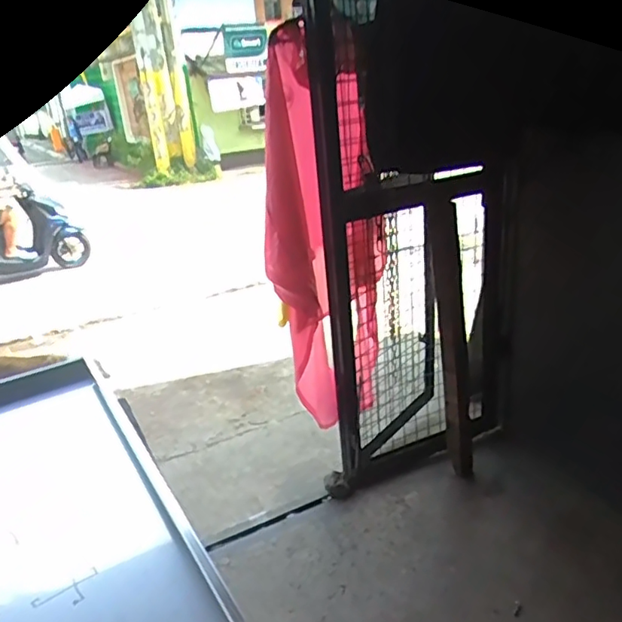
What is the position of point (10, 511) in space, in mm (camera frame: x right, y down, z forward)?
(-514, 344, 982)

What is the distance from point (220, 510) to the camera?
6.937 feet

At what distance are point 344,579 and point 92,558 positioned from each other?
110.5 cm

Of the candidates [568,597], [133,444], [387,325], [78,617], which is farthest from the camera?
[387,325]

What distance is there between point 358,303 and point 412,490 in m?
0.705

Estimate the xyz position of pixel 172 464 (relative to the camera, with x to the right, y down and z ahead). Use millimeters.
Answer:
(-608, 670, 2508)

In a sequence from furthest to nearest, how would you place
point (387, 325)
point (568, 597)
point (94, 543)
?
point (387, 325), point (568, 597), point (94, 543)

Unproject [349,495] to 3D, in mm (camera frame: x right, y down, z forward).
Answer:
(136, 659, 2052)

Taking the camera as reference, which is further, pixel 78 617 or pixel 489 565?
pixel 489 565

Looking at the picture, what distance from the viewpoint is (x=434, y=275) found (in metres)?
2.045

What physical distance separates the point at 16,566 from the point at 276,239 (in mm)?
1121

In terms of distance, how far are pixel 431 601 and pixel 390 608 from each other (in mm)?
121

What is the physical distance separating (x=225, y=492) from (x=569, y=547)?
1.171 m

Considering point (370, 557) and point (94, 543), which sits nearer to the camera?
point (94, 543)

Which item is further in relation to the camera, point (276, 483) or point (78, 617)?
point (276, 483)

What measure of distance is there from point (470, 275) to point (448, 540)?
93.6cm

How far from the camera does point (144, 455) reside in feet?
3.300

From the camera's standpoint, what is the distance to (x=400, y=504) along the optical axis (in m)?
2.017

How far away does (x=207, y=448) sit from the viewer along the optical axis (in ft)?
8.829

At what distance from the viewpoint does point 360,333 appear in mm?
2041

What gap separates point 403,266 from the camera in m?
2.150

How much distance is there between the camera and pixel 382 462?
2114 mm

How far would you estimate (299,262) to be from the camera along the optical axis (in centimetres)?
175.8
